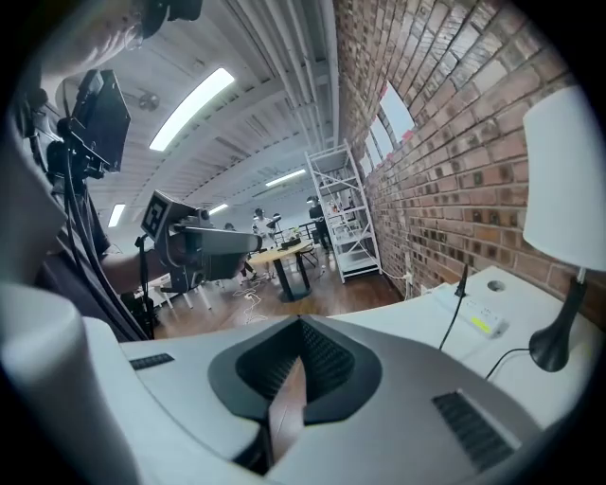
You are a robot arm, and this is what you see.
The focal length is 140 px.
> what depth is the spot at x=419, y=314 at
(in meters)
0.270 meters
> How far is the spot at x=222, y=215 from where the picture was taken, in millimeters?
4670 millimeters
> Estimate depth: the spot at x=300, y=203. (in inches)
171.7 inches
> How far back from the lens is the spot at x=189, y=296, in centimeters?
324.6 centimeters
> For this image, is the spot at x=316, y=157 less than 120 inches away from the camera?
yes
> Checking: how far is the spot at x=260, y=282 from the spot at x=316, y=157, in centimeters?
272.1 centimeters
